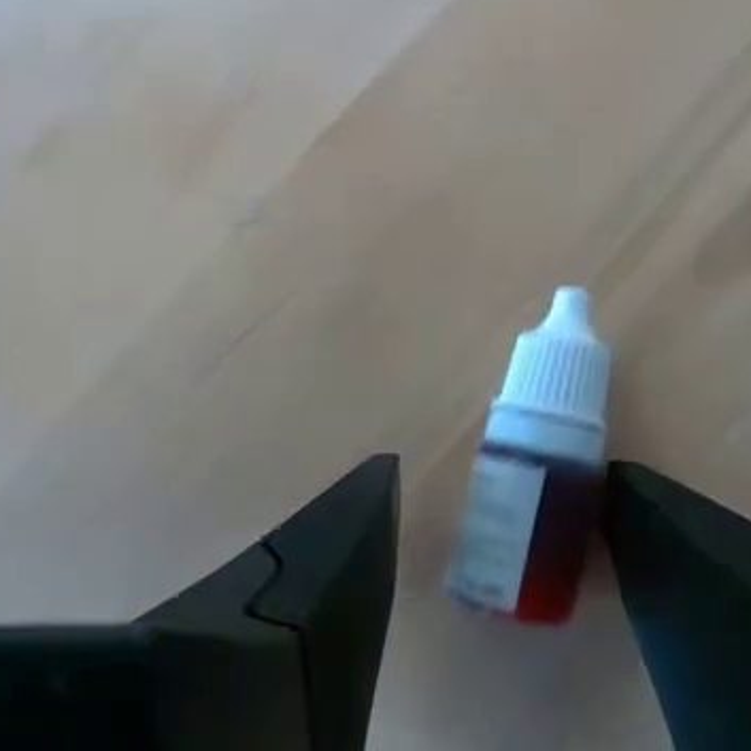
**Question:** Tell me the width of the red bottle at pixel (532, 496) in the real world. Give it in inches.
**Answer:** The red bottle at pixel (532, 496): about 0.7 inches.

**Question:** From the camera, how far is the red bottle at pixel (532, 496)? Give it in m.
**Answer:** Roughly 0.090 metres.

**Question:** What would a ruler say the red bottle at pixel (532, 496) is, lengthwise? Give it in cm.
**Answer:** Approximately 4.5 centimetres.

